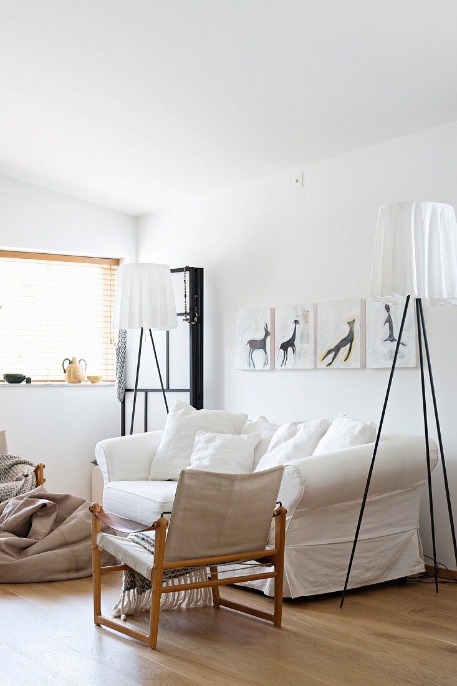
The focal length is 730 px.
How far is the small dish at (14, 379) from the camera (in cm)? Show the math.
Edge pixels: (3, 378), (26, 378)
Physical size ≈ 19.7 cm
Size in pixels = 26 - 3 = 23 px
Distance from the camera = focal length · physical size / size in pixels = 730 · 19.7 / 23 = 625.3 cm
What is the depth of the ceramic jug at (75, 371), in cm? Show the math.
Edge pixels: (74, 356), (74, 383)
Physical size ≈ 25.0 cm
Size in pixels = 383 - 356 = 27 px
Distance from the camera = focal length · physical size / size in pixels = 730 · 25.0 / 27 = 675.9 cm
